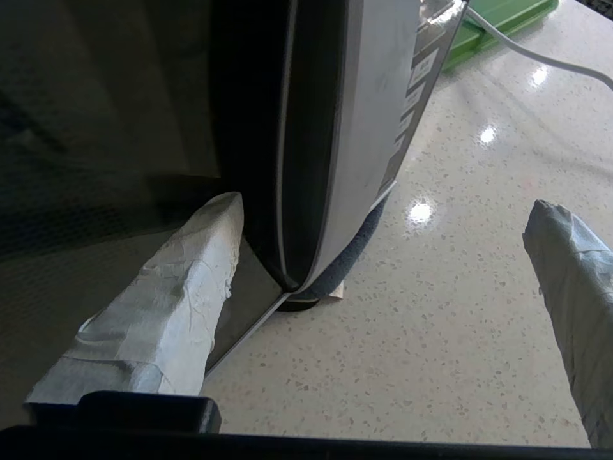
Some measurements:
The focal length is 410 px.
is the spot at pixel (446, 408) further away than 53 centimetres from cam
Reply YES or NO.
NO

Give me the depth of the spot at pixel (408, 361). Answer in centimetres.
26.8 centimetres

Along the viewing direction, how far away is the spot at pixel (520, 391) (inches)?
10.5 inches

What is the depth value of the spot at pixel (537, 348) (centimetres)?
28.1 centimetres

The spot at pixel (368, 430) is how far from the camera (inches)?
9.6 inches

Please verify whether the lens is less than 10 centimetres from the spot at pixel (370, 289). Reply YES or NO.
NO

